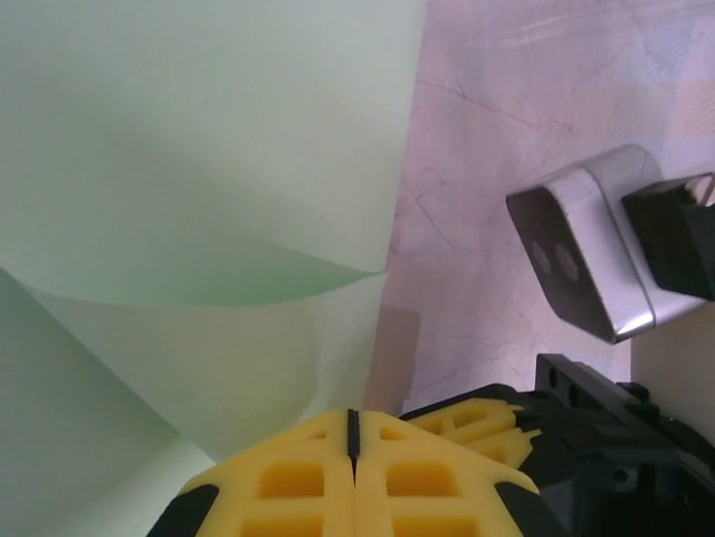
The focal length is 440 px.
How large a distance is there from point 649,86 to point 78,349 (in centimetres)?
35.7

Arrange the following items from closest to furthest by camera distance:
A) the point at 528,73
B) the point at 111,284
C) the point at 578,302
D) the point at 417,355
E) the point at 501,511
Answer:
the point at 501,511 → the point at 111,284 → the point at 578,302 → the point at 417,355 → the point at 528,73

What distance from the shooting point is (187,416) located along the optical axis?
0.296 feet

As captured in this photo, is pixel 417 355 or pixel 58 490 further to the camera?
pixel 417 355

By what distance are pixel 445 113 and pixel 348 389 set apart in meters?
0.09

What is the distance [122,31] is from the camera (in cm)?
7.1

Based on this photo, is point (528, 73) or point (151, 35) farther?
point (528, 73)

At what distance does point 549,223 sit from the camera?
0.351 ft

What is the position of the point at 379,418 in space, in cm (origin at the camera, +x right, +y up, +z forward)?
(0.5, -2.9, 8.4)

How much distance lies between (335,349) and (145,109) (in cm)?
7.3

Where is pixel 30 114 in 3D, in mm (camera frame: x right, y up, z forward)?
(-48, 23, 65)

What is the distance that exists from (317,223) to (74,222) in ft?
0.17

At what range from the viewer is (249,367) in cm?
9.9

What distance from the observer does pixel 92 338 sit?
0.07 meters

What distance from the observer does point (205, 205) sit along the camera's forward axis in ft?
0.28

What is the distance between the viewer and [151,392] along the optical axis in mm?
84

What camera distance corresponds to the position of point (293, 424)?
0.11m

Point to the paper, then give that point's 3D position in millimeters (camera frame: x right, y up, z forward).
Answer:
(202, 147), at (-28, 24, 84)
